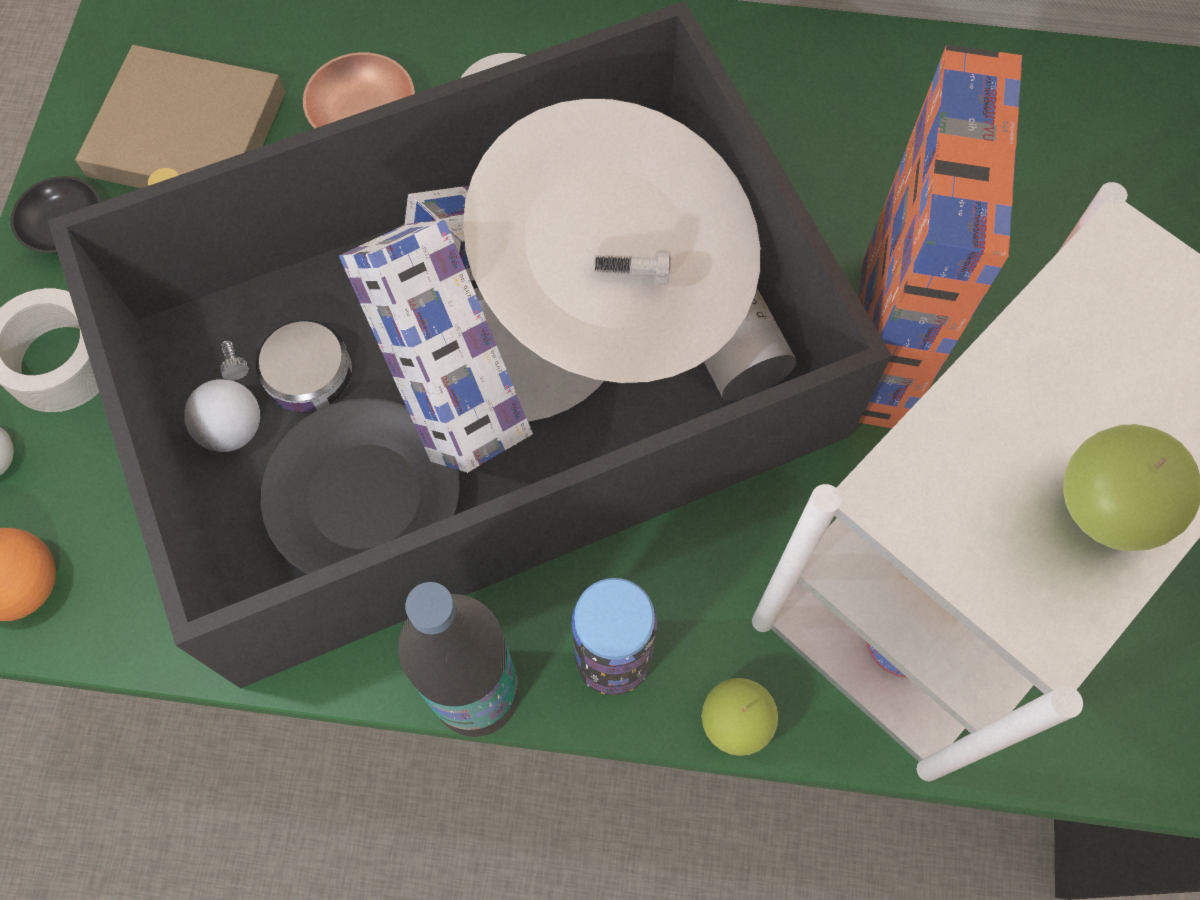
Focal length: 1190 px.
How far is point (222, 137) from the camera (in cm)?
121.5
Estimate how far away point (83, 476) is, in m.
1.109
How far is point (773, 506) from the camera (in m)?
1.096
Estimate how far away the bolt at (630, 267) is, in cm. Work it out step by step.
True size ≈ 6.6 cm
Edge pixels: (593, 267), (669, 267)
Size in the image = 669 − 593 = 76 px
Depth = focal length × true size / size in the image = 1190 × 6.6 / 76 = 103.3 cm
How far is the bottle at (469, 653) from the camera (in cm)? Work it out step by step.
True size ≈ 7.2 cm
Edge pixels: (407, 675), (504, 641)
Size in the image = √((504 − 407)² + (675 − 641)²) = 103 px
Depth = focal length × true size / size in the image = 1190 × 7.2 / 103 = 83.2 cm
